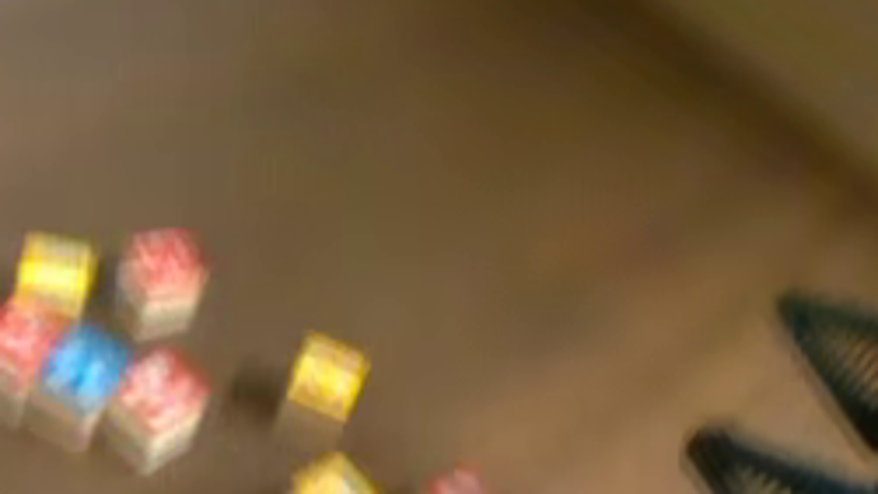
The answer for where the yellow cube located at <54, 261> is vertically in the image relative to the red-lettered cube located at <162, 394> is up.
The direction the yellow cube located at <54, 261> must move sideways to be horizontally centred in the image is right.
